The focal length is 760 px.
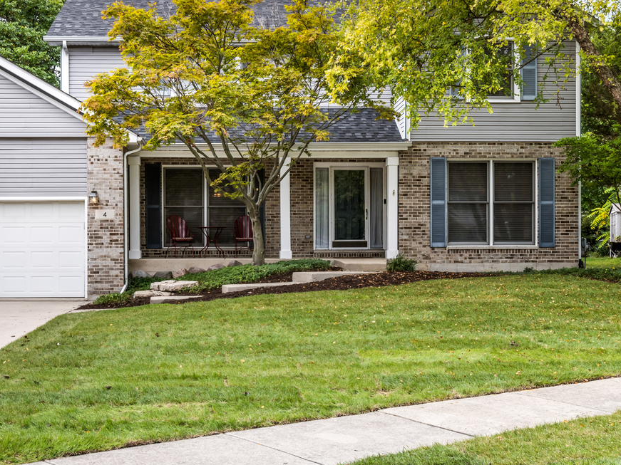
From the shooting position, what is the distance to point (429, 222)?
17.0 meters

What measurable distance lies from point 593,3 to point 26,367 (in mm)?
9673

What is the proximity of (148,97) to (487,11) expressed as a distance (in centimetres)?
637

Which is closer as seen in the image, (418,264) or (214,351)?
(214,351)

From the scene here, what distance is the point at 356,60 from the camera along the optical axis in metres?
14.5

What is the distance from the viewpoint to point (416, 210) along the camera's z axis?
17.0 metres

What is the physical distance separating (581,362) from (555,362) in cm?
26

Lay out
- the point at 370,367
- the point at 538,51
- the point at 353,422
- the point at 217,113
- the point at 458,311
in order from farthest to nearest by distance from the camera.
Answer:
the point at 538,51
the point at 217,113
the point at 458,311
the point at 370,367
the point at 353,422

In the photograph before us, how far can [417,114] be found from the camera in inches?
562

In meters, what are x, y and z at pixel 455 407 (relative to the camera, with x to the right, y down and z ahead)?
(1.09, 1.34, 6.00)

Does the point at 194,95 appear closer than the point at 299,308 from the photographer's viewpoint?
No

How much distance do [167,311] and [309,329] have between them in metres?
2.97

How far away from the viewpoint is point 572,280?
1443 centimetres

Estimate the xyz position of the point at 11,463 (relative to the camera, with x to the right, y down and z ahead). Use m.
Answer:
(-1.78, 1.38, 4.38)

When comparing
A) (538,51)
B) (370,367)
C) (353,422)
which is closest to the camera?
(353,422)

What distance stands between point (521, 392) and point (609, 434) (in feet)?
4.74

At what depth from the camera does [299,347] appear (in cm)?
856

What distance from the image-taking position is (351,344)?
8.80 meters

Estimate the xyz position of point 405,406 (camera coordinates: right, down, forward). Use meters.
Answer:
(0.72, 1.34, 6.00)

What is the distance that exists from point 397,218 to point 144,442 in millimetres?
12482

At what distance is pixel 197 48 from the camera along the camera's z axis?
1404cm

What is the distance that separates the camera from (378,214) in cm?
1831

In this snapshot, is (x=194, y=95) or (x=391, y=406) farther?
(x=194, y=95)
